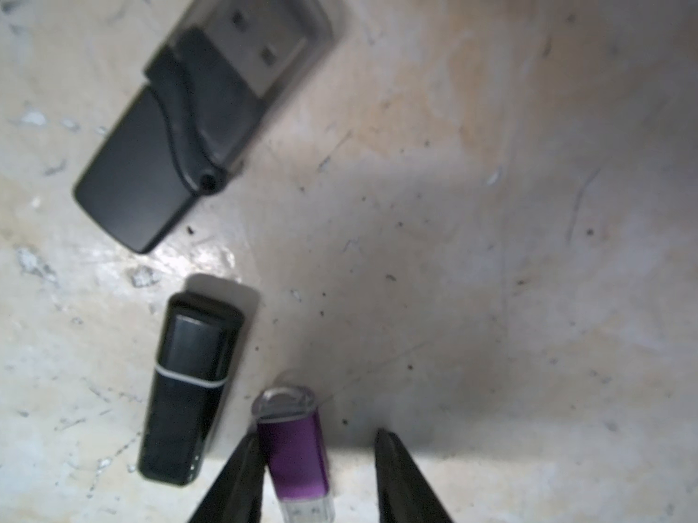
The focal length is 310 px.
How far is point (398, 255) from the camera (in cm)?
7.3
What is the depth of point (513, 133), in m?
0.063
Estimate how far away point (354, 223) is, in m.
0.070
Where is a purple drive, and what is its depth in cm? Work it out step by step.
Pixel: (286, 413)
Edges: (268, 465), (324, 450)
Apparent size = √((324 − 268)² + (465 − 450)²) = 58 px
Real size ≈ 1.7 cm
Depth = focal length × real size ÷ apparent size = 310 × 1.7 ÷ 58 = 9.1 cm
